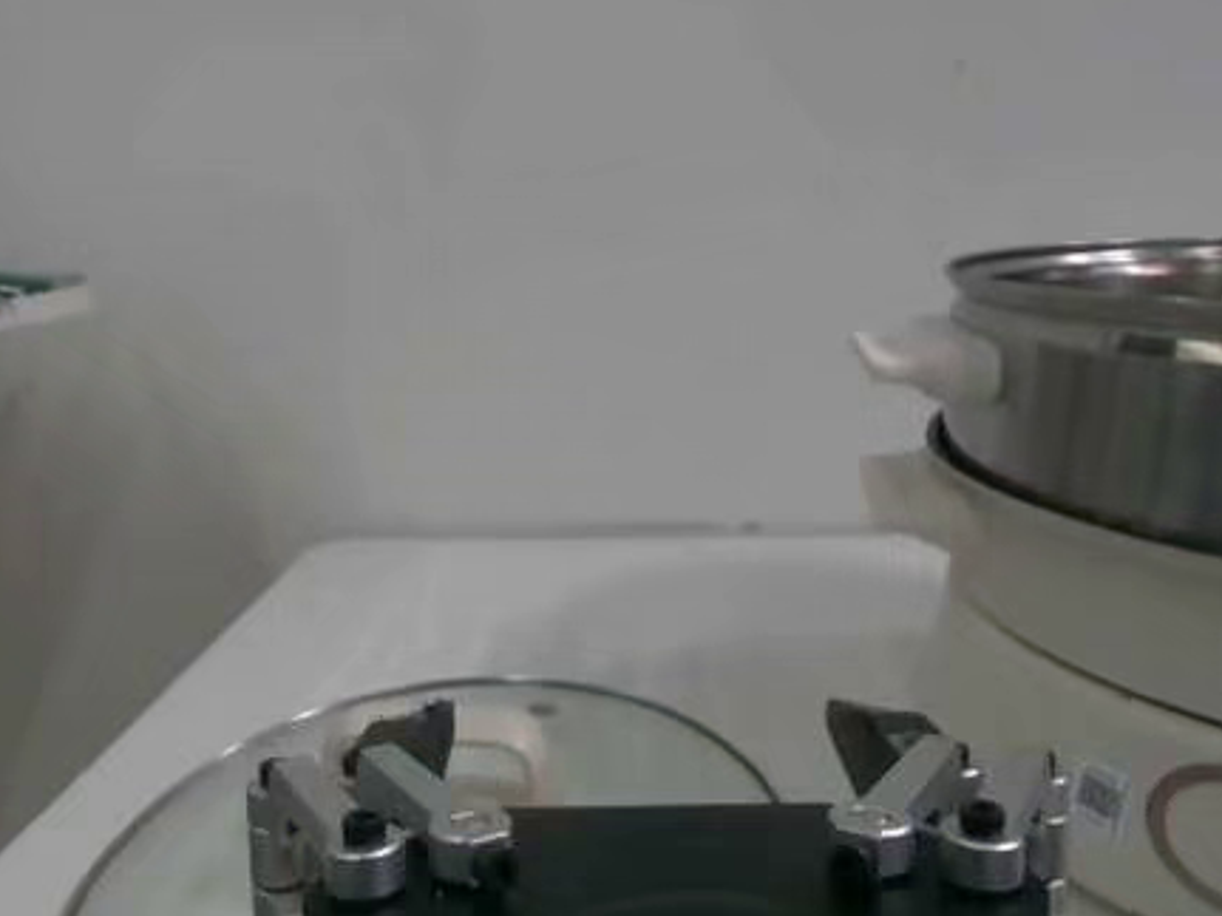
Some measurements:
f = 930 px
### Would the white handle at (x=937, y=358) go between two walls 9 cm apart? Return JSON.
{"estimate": true}

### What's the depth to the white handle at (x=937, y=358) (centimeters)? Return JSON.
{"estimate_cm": 33.7}

